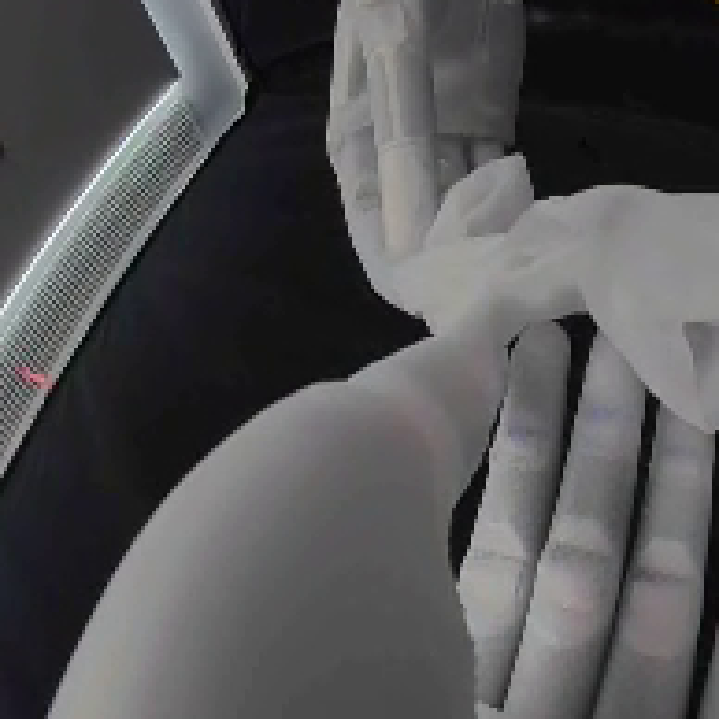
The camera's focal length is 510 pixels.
What depth does the camera see the spot at <279, 157> at? Answer in cm. A rough figure will do.
132

I need to know: is the spot at <109, 454> over 42 centimetres from the camera? (yes/no)
Yes

Compute the depth of the spot at <294, 190> in camera coordinates. Answer in cm. A rough figure will do.
120

i need the depth for the spot at <31, 361>
Answer in cm. A rough figure will do.
119

The spot at <176, 101> farther than the spot at <113, 542> by? Answer in cm. A rough figure will do.
54

Length of the straight line joining the spot at <113, 542> and the spot at <176, 101>? Answer in cm. A rough figure will do.
105

Next, the distance between the spot at <294, 190> and the spot at <268, 138>. Answer in cm. A rough figure will do.
30

How far from the spot at <279, 157> is the spot at <31, 361>? Answer in cm. A rough figure will do.
79

